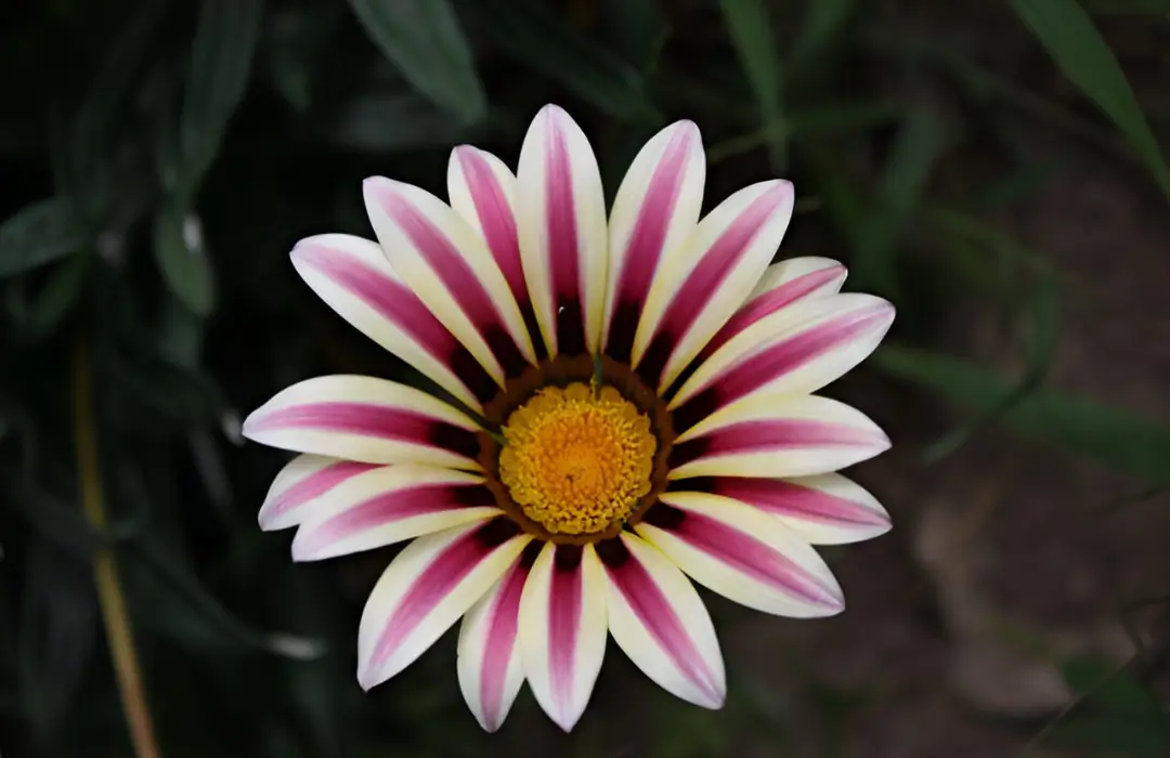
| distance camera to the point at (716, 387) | 22 cm. |
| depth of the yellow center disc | 23 cm. |
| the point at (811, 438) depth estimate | 21 cm. |
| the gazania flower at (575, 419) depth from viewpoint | 23 cm. |
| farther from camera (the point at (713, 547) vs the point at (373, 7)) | The point at (373, 7). |
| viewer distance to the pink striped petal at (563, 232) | 22 cm. |
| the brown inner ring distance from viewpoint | 24 cm. |
